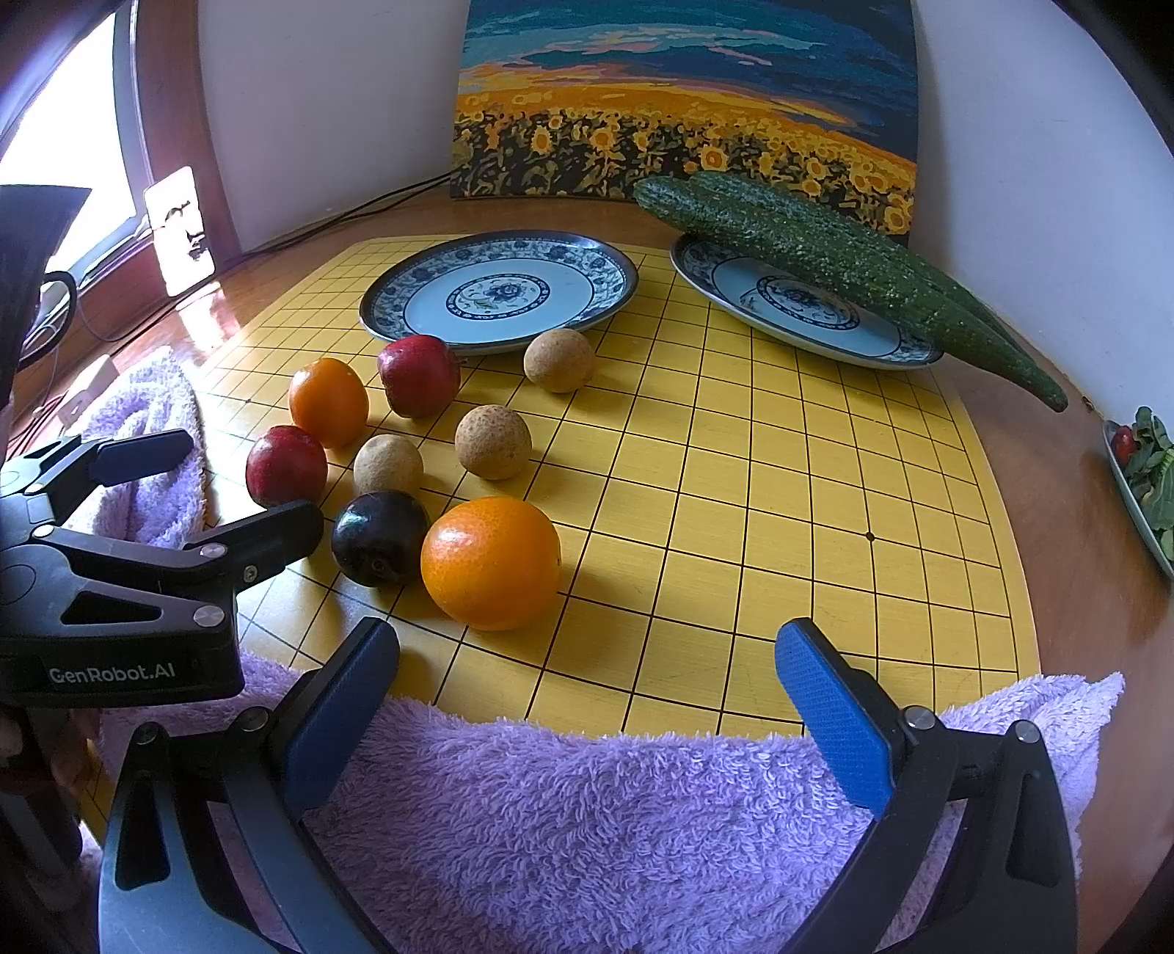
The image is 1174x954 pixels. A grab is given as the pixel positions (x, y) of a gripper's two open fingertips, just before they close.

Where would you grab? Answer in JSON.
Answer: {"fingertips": [[443, 473], [550, 448]]}

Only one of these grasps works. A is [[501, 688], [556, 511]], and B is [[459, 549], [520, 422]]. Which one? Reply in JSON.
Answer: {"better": "A", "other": "finger_hits_object"}

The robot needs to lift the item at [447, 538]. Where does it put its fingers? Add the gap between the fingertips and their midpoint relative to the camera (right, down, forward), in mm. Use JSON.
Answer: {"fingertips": [[386, 546], [632, 609]], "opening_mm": 73, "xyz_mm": [-24, 23, 118]}

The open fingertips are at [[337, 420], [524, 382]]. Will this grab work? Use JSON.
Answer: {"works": true}

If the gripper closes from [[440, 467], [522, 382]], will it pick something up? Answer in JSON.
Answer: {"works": false, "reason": "misses"}

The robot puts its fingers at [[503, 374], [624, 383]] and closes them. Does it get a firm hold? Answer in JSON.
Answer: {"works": true}

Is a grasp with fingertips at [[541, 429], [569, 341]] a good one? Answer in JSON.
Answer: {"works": false, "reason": "blocked"}

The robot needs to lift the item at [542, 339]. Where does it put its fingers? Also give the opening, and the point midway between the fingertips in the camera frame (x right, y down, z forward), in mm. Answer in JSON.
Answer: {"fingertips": [[506, 379], [618, 379]], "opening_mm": 45, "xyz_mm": [-10, -45, 176]}

